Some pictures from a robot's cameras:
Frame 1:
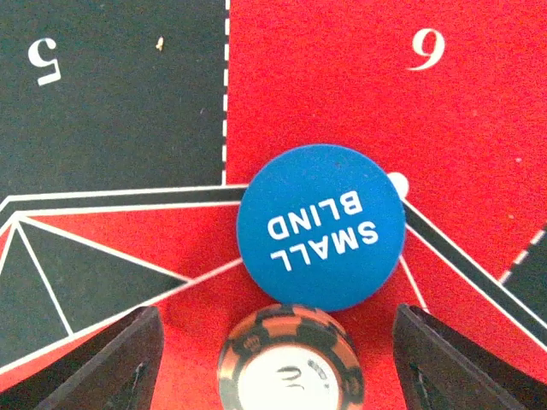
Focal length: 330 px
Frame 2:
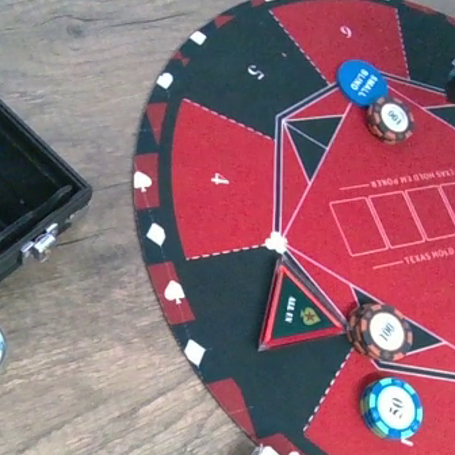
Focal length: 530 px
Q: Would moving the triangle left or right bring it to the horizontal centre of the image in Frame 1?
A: Right
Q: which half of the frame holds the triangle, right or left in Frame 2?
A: Right
